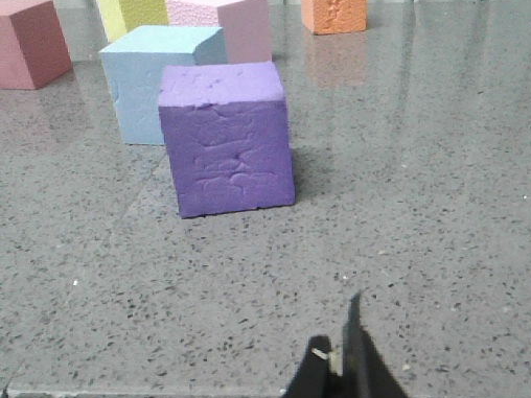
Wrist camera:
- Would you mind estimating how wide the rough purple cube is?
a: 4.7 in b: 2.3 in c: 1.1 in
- b
